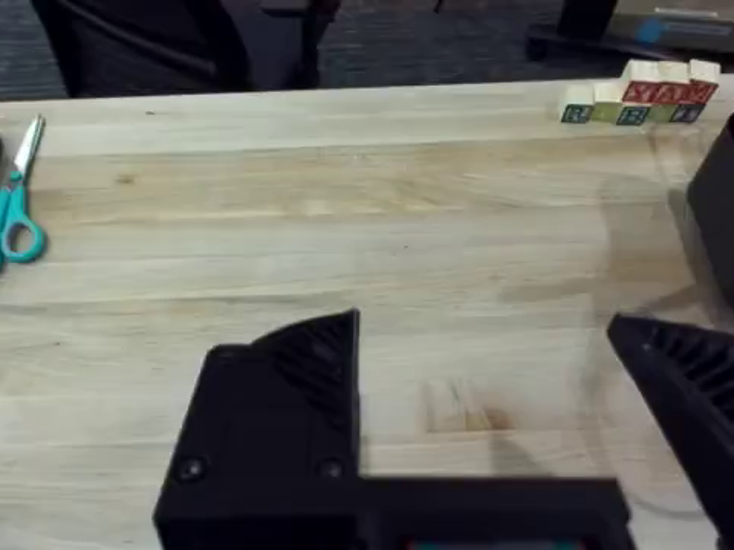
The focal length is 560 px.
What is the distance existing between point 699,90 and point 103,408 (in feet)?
2.20

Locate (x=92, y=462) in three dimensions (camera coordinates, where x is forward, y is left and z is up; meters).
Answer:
(0.470, 0.234, -0.159)

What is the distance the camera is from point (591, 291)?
53.8 centimetres

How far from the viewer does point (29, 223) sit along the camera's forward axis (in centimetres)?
57.1

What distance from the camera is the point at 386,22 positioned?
199.9 centimetres

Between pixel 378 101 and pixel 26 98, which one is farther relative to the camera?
pixel 26 98

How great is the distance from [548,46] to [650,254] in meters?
1.52

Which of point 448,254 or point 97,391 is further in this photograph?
point 448,254

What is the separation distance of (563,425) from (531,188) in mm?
250

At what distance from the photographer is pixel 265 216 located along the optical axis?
584 millimetres

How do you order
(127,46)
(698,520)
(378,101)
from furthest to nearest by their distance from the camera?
(127,46) > (378,101) > (698,520)

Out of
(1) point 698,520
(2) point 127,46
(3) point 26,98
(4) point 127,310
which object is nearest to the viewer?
(1) point 698,520

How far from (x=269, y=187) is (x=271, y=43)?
0.61m

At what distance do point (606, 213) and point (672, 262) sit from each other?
3.10 inches

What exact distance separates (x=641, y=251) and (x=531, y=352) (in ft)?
0.53

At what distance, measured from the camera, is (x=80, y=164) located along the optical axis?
0.62 meters

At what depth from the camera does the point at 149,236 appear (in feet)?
1.89

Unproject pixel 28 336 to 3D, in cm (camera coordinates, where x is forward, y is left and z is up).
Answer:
(52.5, 32.2, -5.9)

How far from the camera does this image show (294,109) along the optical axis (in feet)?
2.14

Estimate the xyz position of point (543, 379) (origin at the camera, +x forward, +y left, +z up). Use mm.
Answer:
(498, -157, -94)

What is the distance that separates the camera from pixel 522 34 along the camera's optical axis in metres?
1.96

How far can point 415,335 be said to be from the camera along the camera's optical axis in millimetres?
519

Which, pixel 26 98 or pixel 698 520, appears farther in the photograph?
pixel 26 98
